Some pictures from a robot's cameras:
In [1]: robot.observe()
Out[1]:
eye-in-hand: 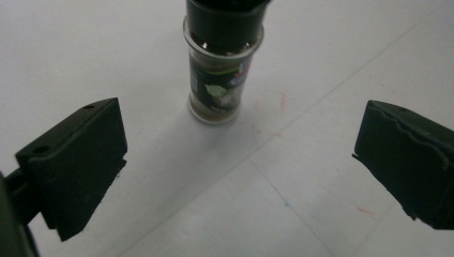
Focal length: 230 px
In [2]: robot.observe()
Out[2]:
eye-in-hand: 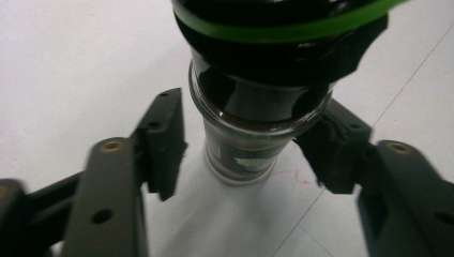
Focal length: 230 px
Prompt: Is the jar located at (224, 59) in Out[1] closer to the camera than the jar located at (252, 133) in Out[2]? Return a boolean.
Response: False

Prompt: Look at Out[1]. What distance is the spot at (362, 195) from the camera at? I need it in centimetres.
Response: 16.7 cm.

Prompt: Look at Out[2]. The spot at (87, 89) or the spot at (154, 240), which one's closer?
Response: The spot at (154, 240).

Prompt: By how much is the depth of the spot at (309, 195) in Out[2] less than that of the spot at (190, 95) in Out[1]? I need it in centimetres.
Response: 5.1 cm.

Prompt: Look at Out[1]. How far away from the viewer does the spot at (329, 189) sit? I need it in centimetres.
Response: 16.7 cm.

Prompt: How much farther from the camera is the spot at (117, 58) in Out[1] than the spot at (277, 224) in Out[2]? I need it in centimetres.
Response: 7.8 cm.

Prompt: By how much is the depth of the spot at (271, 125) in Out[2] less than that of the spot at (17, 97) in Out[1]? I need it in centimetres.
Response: 11.0 cm.

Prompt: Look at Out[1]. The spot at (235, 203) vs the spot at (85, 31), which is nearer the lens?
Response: The spot at (235, 203).

